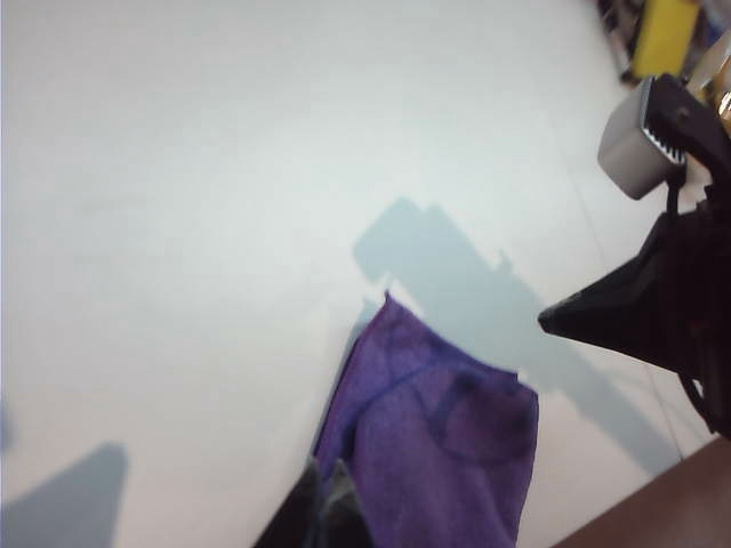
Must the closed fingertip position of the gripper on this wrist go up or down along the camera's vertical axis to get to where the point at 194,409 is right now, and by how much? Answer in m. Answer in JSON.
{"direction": "down", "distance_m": 0.031}

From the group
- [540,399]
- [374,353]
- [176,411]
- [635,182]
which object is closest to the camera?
[635,182]

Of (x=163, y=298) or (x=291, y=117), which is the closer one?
(x=163, y=298)

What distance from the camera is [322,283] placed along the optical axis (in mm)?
337

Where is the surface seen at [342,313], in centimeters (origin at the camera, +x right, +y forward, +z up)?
(-2.2, 33.8, -2.5)

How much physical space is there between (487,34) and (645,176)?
405mm

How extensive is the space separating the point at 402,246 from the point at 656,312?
0.185m

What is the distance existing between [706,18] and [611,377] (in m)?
0.581

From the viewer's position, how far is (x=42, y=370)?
23.8 centimetres

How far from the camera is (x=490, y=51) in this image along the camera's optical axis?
55.3cm

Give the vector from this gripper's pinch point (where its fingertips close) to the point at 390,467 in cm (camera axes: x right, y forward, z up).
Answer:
(1.7, 19.0, -6.8)

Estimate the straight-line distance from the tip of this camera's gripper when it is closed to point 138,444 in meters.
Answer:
0.191

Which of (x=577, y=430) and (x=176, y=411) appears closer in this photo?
(x=176, y=411)

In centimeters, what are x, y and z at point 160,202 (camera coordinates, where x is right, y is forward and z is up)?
(-12.2, 29.5, 4.1)

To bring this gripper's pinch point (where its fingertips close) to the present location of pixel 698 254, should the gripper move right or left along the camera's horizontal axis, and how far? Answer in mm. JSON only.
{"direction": "right", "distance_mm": 156}

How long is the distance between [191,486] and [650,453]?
0.403 meters

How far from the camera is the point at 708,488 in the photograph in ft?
1.651

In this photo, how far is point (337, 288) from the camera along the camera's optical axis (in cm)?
34.2

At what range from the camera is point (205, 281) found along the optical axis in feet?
0.964

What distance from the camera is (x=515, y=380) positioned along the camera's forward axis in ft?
1.161

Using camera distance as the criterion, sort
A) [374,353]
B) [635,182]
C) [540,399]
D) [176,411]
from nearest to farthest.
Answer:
[635,182] → [176,411] → [374,353] → [540,399]

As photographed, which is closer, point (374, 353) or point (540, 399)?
point (374, 353)

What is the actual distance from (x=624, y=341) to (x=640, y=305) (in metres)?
0.023

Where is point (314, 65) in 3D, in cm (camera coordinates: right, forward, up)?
(-4.6, 39.9, 16.1)

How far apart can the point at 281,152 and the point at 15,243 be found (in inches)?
6.52

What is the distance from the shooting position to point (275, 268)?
1.056 feet

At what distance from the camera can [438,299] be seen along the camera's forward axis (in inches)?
15.34
